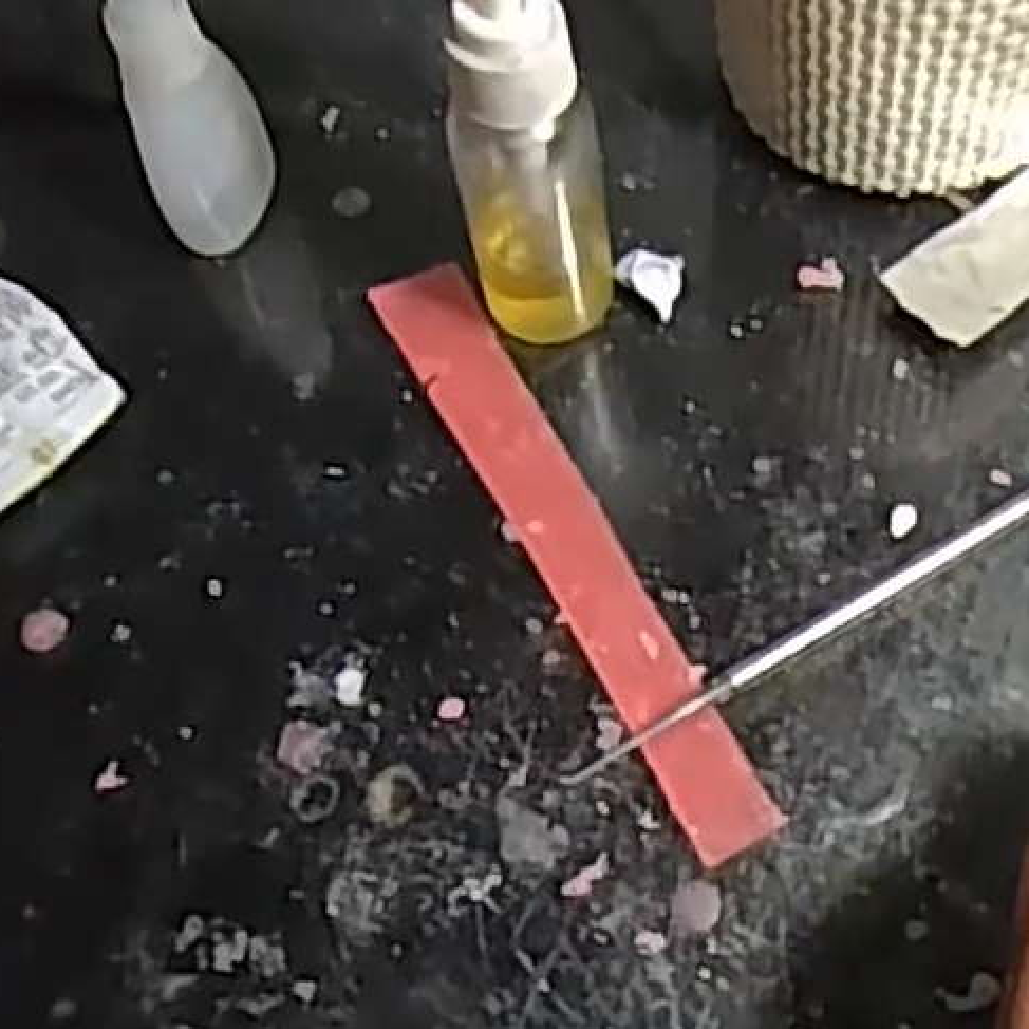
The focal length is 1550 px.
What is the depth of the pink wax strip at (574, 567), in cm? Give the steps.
Opposite edges: (409, 277), (749, 850)
Actual span ~ 13.5 cm
Span in pixels = sqrt((749 - 409)**2 + (850 - 277)**2) = 666 px
Depth = focal length * actual span / span in pixels = 1550 * 13.5 / 666 = 31.4 cm
